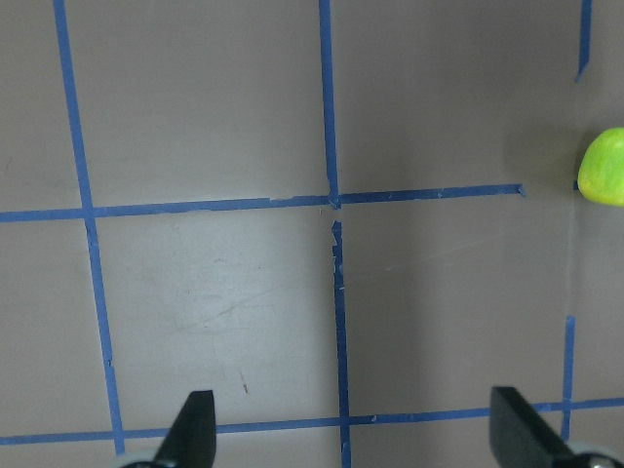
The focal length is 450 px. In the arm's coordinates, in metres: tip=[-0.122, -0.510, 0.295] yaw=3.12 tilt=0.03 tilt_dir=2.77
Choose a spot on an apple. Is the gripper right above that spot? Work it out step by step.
Apple: pixel (601, 173)
Where the gripper would land: (320, 256)
Gap right in the picture ≈ 0.250 m
Gap up in the picture ≈ 0.078 m
Picture right, in the arm's axes = (cos(yaw), sin(yaw)) = (cos(3.12), sin(3.12)) = (-1.000, 0.022)
Picture up, in the arm's axes = (-sin(yaw), cos(yaw)) = (-0.022, -1.000)
Move = gap right × picture right + gap up × picture up = 0.250 × (-1.000, 0.022) + 0.078 × (-0.022, -1.000) = (-0.252, -0.072) m
Target = tip + move = (-0.122, -0.510) + (-0.252, -0.072) = (-0.374, -0.582) m
Length of the move = √((-0.252)² + (-0.072)²) = 0.262 m
Lined up (within 0.02 m)? 0.262 ≥ 0.02, so no
